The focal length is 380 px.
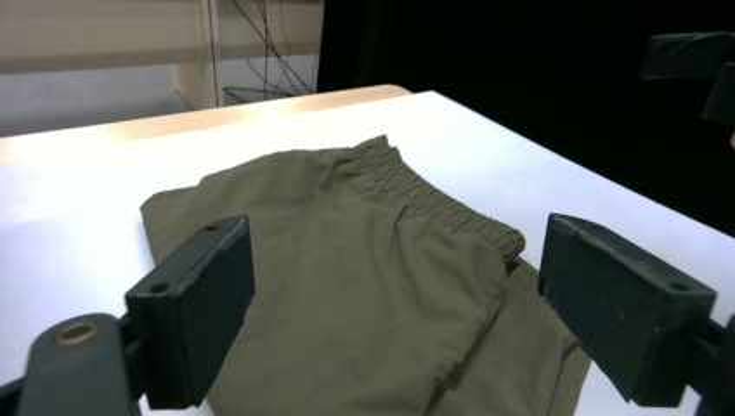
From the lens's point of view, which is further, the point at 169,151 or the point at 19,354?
the point at 169,151

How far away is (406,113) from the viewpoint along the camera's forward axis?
0.57 m

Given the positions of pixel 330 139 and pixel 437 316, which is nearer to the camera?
pixel 437 316

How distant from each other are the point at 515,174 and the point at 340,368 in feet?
1.12

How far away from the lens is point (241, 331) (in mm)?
235

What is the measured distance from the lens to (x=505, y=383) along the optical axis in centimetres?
23.6

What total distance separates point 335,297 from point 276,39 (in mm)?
1679

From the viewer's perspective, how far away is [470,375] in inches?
9.36

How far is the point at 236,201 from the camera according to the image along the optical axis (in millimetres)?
298

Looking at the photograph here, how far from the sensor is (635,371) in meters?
0.07

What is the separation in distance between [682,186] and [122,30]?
175.4 cm

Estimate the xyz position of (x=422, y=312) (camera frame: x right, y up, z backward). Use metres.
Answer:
(0.038, -0.072, -0.260)

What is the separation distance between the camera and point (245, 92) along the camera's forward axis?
2.11 metres

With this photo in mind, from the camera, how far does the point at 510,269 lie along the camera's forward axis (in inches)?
12.57

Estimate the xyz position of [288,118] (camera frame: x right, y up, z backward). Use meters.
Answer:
(-0.105, 0.119, -0.499)

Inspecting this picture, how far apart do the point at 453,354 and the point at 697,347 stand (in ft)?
0.58

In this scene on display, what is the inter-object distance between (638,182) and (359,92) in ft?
2.32

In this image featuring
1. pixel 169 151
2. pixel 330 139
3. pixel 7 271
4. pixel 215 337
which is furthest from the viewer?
pixel 330 139

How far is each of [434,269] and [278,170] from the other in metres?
0.16

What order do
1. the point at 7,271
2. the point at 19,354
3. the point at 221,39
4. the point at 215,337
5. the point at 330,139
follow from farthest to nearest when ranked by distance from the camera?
the point at 221,39
the point at 330,139
the point at 7,271
the point at 19,354
the point at 215,337

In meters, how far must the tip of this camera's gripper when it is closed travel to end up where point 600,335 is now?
0.06

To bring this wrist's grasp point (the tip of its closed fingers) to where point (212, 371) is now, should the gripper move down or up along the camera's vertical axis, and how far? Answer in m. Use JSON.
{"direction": "down", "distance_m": 0.025}

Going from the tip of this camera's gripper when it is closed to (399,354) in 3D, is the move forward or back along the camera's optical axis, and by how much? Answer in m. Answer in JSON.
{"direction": "forward", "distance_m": 0.118}

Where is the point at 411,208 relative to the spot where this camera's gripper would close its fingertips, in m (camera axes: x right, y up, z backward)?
(0.030, 0.007, -0.225)

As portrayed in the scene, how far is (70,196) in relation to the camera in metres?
0.32

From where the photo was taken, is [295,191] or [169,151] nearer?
[295,191]

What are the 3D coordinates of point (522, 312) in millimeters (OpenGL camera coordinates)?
(117, -79, -284)
